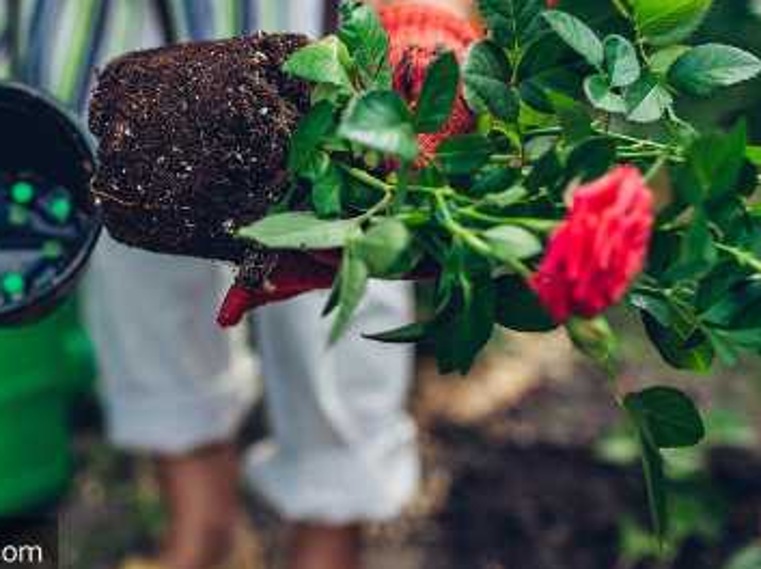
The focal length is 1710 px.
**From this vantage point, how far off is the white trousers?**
As far as I can tell, the white trousers are 4.4 ft from the camera.

